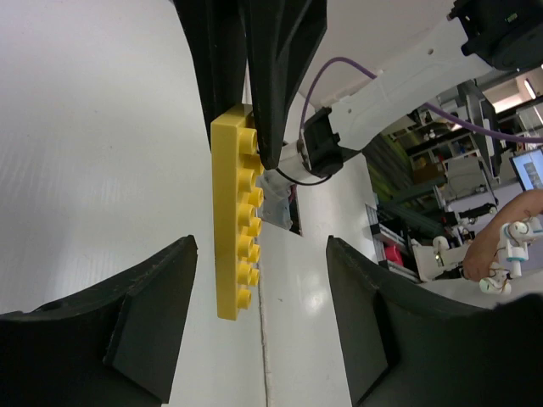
**Question:** What distance is the spot at pixel (58,238) from the camera at (cm)?
**Answer:** 28.2

**Question:** How much distance lies between the spot at pixel (25,233) and the spot at pixel (343,51), point to point (cm)?
**Answer:** 70.1

**Question:** Depth to the spot at pixel (351,81), please. Give it in cm.
**Answer:** 81.4

**Question:** For the spot at pixel (278,325) and the spot at pixel (414,67), whose distance to the camera is larger?
**Answer:** spot at pixel (278,325)

**Question:** Find the distance between the spot at pixel (343,51) and the camera. Give it in cm.
**Answer:** 74.4

**Question:** In three-dimensional space, how far apart are the spot at pixel (278,325) and the spot at pixel (414,67) (cm)?
**Answer:** 37.8

**Question:** what's the real distance the spot at pixel (351,81) to the spot at pixel (327,354)
Give it in cm.
**Answer:** 61.8

**Question:** So how far away from us is the spot at pixel (327,354) in this picture (cm)?
**Answer:** 55.1

